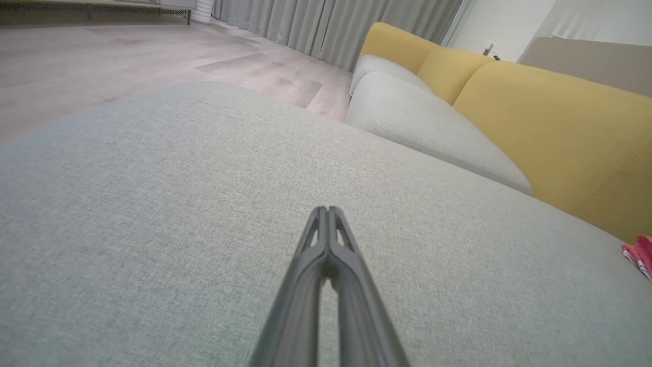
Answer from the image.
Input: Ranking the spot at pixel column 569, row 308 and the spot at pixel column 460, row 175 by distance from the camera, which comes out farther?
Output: the spot at pixel column 460, row 175
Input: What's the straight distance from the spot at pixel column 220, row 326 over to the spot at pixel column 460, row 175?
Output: 41.4 cm
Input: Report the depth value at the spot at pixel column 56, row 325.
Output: 11.5 cm
